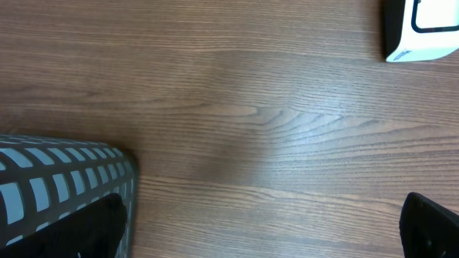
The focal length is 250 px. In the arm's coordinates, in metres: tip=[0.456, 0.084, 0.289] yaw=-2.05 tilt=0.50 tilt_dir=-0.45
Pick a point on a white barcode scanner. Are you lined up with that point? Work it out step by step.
White barcode scanner: at (430, 6)
Going straight down, the gripper lands at: (249, 150)
Error right in the picture ≈ 0.224 m
Error up in the picture ≈ 0.187 m
Picture right, in the arm's axes = (cos(yaw), sin(yaw)) = (cos(-2.05), sin(-2.05)) = (-0.461, -0.887)
Picture up, in the arm's axes = (-sin(yaw), cos(yaw)) = (0.887, -0.461)
Move = error right × picture right + error up × picture up = 0.224 × (-0.461, -0.887) + 0.187 × (0.887, -0.461) = (0.063, -0.285) m
Target = tip + move = (0.456, 0.084) + (0.063, -0.285) = (0.519, -0.201) m
Distance to move = √(0.063² + (-0.285)²) = 0.292 m
Lined up (within 0.02 m)? 0.292 ≥ 0.02, so no
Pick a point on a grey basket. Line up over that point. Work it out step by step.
Grey basket: at (60, 172)
Going straight down, the gripper lands at: (249, 150)
Error right in the picture ≈ -0.156 m
Error up in the picture ≈ -0.007 m
Picture right, in the arm's axes = (cos(yaw), sin(yaw)) = (cos(-2.05), sin(-2.05)) = (-0.461, -0.887)
Picture up, in the arm's axes = (-sin(yaw), cos(yaw)) = (0.887, -0.461)
Move = error right × picture right + error up × picture up = -0.156 × (-0.461, -0.887) + (-0.007) × (0.887, -0.461) = (0.066, 0.142) m
Target = tip + move = (0.456, 0.084) + (0.066, 0.142) = (0.522, 0.226) m
Distance to move = √(0.066² + 0.142²) = 0.157 m
Lined up before moving (within 0.02 m)? 0.157 ≥ 0.02, so no
